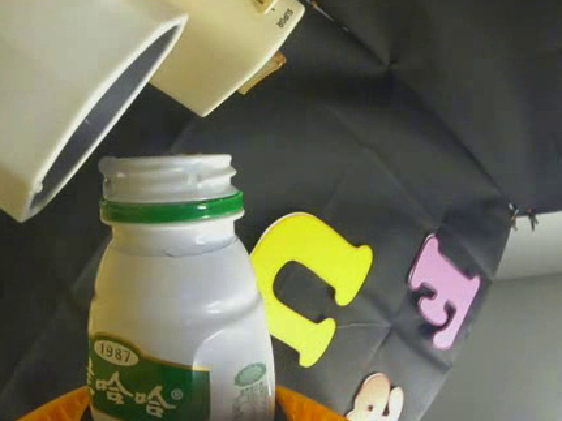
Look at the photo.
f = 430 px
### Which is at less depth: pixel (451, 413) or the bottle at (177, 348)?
The bottle at (177, 348) is closest.

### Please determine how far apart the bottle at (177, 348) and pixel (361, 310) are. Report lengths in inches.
46.4 in or so.

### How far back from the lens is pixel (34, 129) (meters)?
That's 0.090 m.

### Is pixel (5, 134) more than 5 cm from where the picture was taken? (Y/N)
Y

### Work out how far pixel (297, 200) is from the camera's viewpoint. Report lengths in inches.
Looks like 44.5 in.

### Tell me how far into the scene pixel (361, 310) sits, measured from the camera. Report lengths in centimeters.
The camera is 120.4 cm from pixel (361, 310).

